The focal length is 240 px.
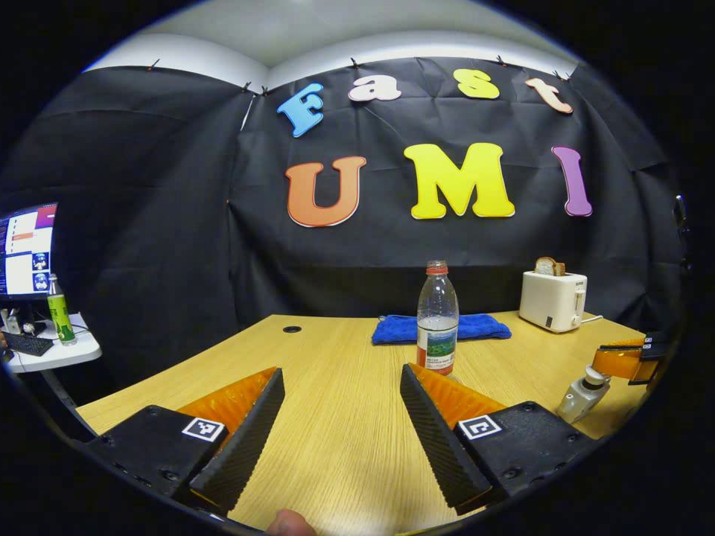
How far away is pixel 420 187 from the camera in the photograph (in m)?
0.69

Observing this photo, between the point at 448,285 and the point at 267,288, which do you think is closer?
the point at 448,285

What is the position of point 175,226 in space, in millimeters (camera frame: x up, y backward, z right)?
(164, -619, -608)

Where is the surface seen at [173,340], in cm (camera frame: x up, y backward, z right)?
(-27.5, -58.9, -61.8)

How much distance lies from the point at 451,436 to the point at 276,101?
133.7 centimetres

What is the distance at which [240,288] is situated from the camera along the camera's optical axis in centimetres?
83.0

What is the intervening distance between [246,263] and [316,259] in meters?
0.29

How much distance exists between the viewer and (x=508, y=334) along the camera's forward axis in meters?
0.45

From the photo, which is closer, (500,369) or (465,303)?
(500,369)

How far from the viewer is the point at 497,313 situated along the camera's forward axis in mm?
650

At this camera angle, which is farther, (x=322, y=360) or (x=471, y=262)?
(x=471, y=262)

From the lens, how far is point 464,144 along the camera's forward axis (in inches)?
25.75

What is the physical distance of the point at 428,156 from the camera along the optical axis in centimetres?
68.4

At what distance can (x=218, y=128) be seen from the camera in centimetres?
72.5

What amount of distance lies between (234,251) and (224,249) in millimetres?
39

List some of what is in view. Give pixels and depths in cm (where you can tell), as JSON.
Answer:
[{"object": "white lid", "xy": [593, 376]}, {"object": "white toaster", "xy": [553, 300]}, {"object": "folded blue towel", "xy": [482, 326], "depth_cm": 50.9}, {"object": "green bottle", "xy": [57, 316]}, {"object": "white teapot", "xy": [577, 402]}, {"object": "clear water bottle", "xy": [437, 316]}]

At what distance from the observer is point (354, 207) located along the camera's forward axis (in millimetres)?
747

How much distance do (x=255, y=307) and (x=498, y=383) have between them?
0.82 m
